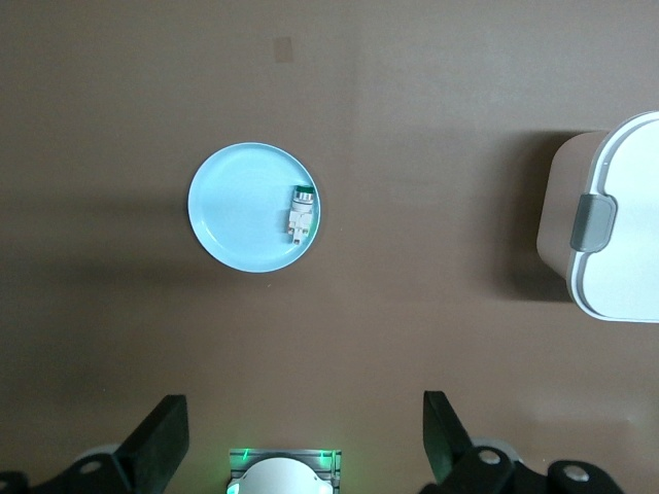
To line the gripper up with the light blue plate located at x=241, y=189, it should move 120 millimetres left and 113 millimetres up.
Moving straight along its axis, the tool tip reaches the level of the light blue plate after 413 millimetres.
